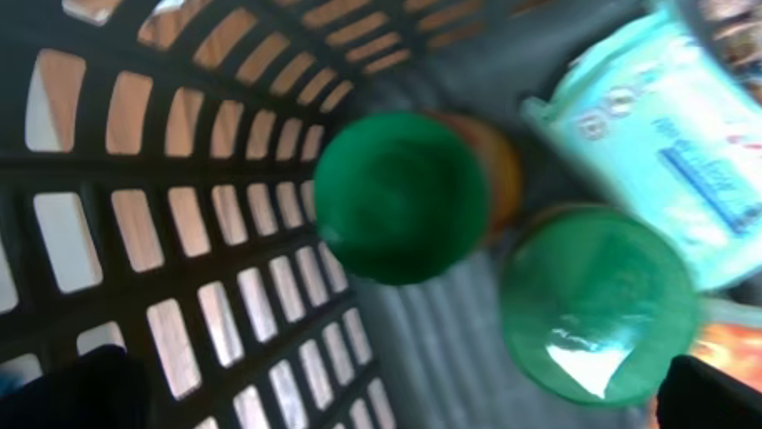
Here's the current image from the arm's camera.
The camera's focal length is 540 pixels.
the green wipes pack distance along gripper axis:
13.8 cm
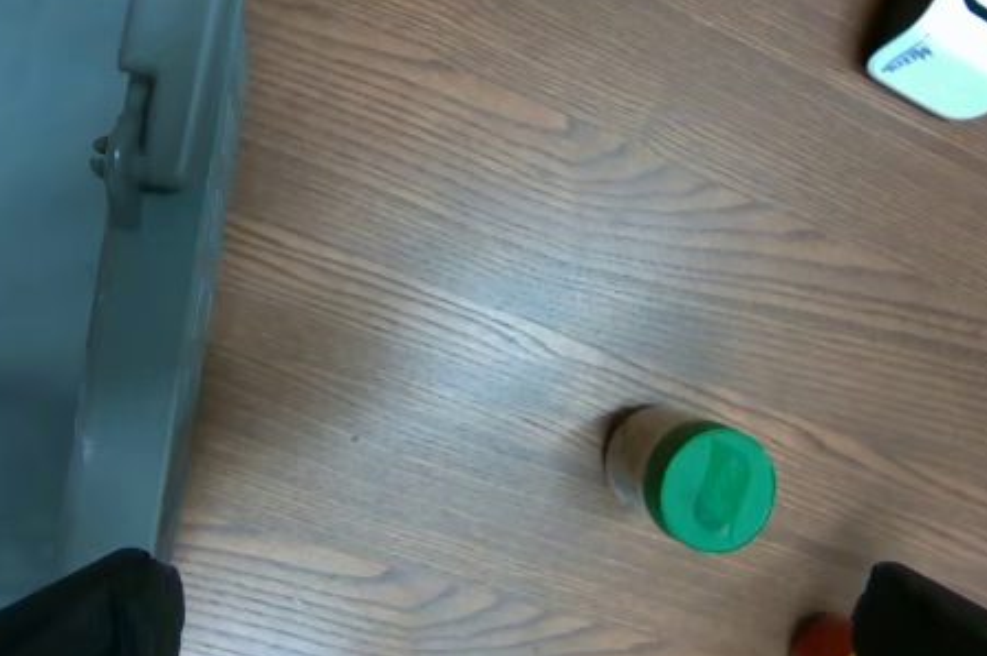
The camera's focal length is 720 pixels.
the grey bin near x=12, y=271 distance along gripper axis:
26.7 cm
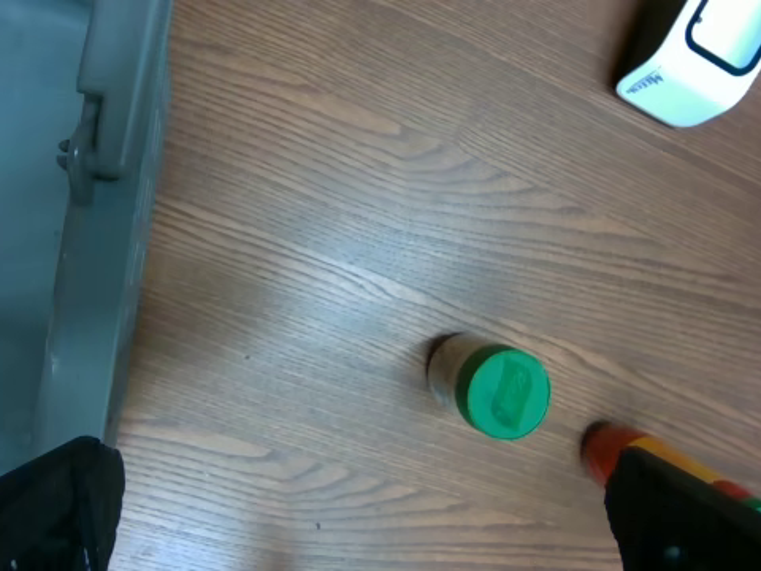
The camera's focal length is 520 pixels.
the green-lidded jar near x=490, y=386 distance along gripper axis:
22.3 cm
